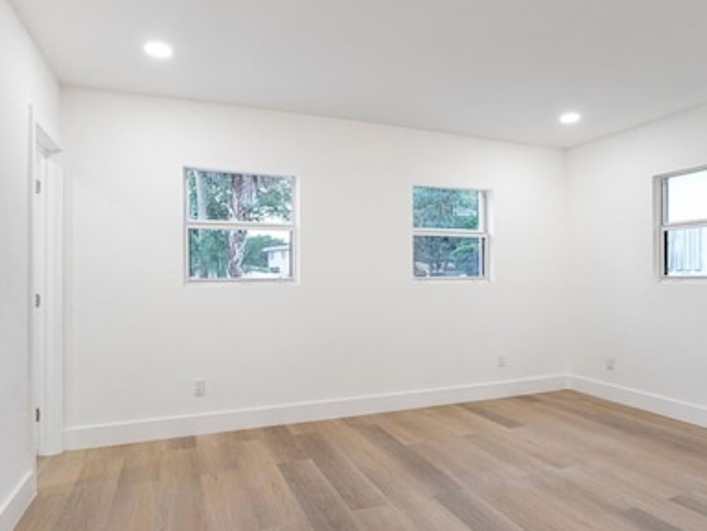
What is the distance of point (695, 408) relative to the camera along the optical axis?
351 centimetres

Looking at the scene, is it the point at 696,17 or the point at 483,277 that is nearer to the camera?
the point at 696,17

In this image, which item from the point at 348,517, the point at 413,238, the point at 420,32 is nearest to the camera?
the point at 348,517

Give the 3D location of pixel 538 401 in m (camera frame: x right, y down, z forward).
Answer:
(1.83, 1.36, 4.22)

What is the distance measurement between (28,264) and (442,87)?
293cm

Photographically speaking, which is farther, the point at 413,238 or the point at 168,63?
the point at 413,238

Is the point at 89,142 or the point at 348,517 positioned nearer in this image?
the point at 348,517

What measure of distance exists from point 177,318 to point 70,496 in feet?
4.34

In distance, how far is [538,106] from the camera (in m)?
3.60

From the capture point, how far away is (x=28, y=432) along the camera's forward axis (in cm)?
227

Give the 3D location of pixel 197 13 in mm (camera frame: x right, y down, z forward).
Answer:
(-819, -1309, 2297)

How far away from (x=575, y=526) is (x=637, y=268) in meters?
2.83

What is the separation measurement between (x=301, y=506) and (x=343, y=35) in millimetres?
2626

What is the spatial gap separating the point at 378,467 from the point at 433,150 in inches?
114

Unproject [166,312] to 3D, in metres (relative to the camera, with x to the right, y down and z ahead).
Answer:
(-1.43, 0.37, 3.24)

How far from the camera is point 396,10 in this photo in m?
2.30

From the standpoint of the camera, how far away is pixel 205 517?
6.94 feet

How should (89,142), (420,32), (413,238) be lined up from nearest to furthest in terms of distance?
(420,32)
(89,142)
(413,238)

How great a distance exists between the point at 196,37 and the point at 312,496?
106 inches

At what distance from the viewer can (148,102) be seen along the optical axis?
3.27 metres

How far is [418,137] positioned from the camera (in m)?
4.17

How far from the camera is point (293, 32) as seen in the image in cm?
248

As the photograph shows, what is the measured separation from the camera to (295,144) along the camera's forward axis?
12.1ft
